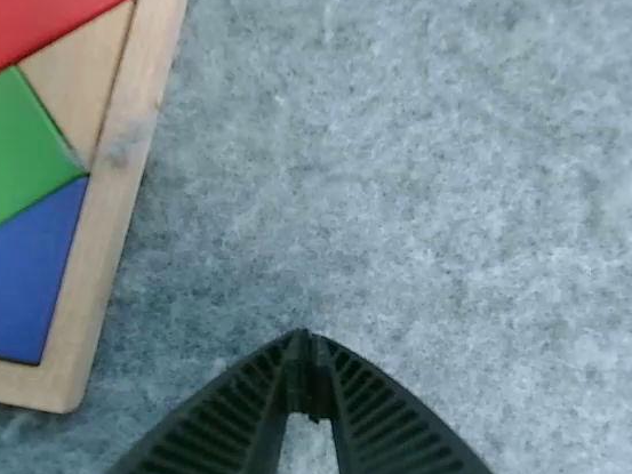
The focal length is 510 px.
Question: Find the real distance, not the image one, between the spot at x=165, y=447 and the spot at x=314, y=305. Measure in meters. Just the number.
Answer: 0.059

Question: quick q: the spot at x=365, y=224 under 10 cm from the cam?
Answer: no

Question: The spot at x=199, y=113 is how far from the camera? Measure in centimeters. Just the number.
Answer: 14.6

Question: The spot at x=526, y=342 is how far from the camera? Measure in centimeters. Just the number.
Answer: 13.5

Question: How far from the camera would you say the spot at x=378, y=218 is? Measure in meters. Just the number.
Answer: 0.140

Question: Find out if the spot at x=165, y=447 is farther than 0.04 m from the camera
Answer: yes

